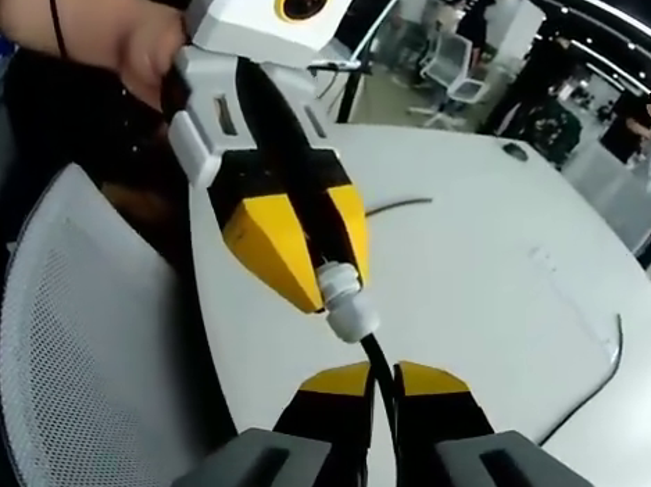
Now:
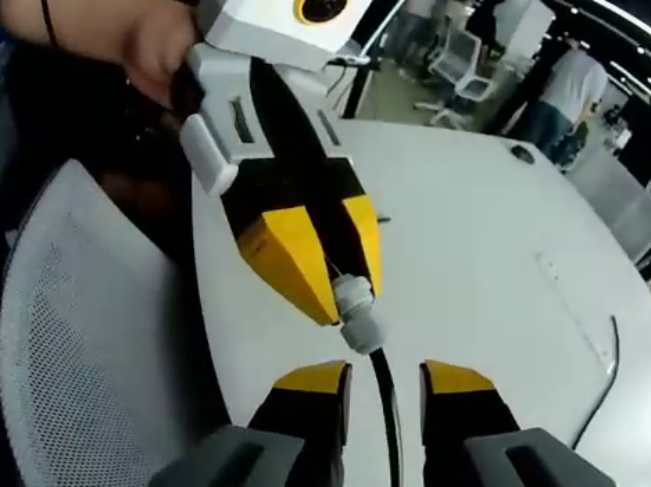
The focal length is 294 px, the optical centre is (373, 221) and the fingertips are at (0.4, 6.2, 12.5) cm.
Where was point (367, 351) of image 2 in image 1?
[355, 338]
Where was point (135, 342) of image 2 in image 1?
[136, 346]
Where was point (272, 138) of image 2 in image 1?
[256, 130]
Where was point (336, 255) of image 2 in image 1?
[320, 243]
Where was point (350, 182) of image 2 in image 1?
[335, 172]
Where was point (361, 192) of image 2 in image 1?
[347, 181]
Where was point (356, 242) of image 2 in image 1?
[341, 229]
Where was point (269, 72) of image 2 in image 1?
[256, 71]
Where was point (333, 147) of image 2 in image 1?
[319, 140]
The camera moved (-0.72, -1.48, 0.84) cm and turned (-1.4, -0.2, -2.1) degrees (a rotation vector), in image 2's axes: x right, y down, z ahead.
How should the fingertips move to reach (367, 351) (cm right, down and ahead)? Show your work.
Match in image 1: (355, 338)
Lens distortion: too large to triangulate
Estimated depth ≈ 11.4 cm
Right of the camera ≈ -0.3 cm
Down from the camera ≈ 5.4 cm
Offset = (right, down, depth) − fingertips = (-0.3, 5.4, 11.4) − (0.4, 6.2, 12.5) = (-0.7, -0.8, -1.1) cm
Between the fingers? yes
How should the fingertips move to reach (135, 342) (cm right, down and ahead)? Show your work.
Match in image 1: (136, 346)
Lens distortion: too large to triangulate
Estimated depth ≈ 19.9 cm
Right of the camera ≈ -23.4 cm
Down from the camera ≈ 11.9 cm
Offset = (right, down, depth) − fingertips = (-23.4, 11.9, 19.9) − (0.4, 6.2, 12.5) = (-23.8, 5.7, 7.4) cm
Between the fingers? no
